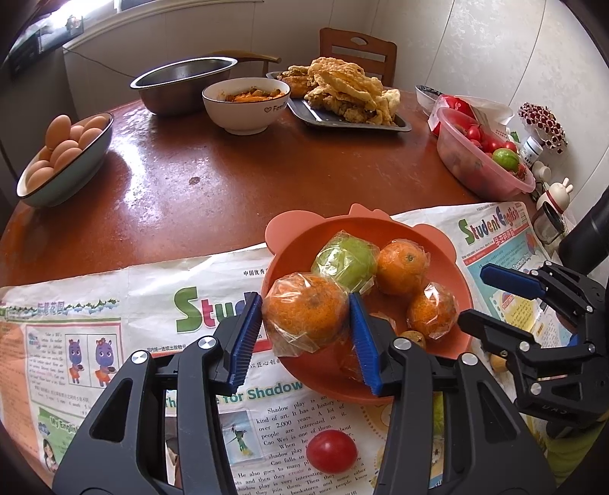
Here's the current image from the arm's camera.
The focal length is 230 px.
Operator: Which is the more distant of pixel 282,288 and pixel 155,320?
Robot: Pixel 155,320.
Operator: Q: distance between pixel 203,203 and pixel 282,288? Roughly is fine. Write numbers in words.
Robot: Fourteen centimetres.
Operator: I'd like to know the distance between pixel 172,173 and pixel 497,200. Roughly is fine. Write numbers in words.
Robot: Forty-four centimetres.
Operator: I need the actual distance from pixel 155,320 to pixel 267,122, not the on-screen one. Roughly is fine. Write numbers in words.
Robot: Twenty-four centimetres.
Operator: Pixel 468,253 — depth? Roughly is fine. Write numbers in words.
Robot: Twenty-one centimetres.
Operator: Estimate how far from the lens pixel 203,203 is. Roughly is fine. Write numbers in words.
Robot: Twenty centimetres.
Operator: What's the z-distance of pixel 172,173 from the camera? Roughly is fine. Write numbers in words.
Robot: Twenty-two centimetres.
